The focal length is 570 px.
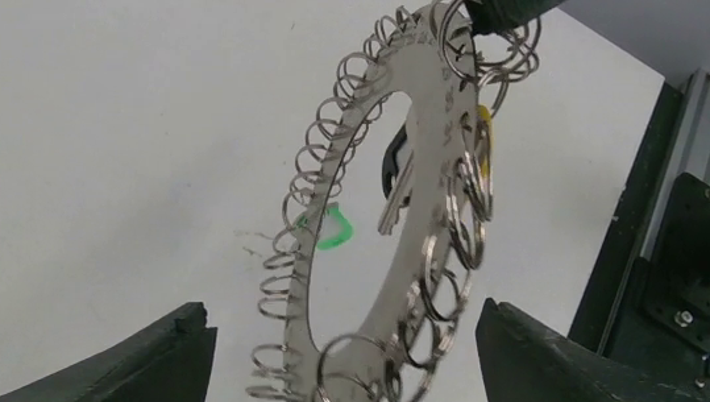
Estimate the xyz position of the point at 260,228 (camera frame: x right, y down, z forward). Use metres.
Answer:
(-0.069, 0.021, 0.419)

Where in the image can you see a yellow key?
(478, 135)

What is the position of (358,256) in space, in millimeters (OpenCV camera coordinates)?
(3, 42, 429)

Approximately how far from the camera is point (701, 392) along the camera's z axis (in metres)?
0.445

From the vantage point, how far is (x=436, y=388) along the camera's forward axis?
0.388m

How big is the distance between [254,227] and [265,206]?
0.021 m

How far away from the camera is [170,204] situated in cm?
40.9

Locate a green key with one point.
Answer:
(331, 231)

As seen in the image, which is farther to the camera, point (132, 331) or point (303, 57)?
point (303, 57)

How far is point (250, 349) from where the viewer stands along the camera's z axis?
14.43 inches

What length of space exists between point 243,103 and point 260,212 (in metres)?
0.107

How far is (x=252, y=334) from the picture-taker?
0.372 meters

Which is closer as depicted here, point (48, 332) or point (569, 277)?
point (48, 332)

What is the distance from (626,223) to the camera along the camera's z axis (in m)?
0.540

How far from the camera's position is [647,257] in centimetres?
51.9

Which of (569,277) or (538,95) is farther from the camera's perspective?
(538,95)

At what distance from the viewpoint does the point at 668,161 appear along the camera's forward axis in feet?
2.024

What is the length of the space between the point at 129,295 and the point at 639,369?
1.268ft

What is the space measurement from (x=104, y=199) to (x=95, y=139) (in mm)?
53
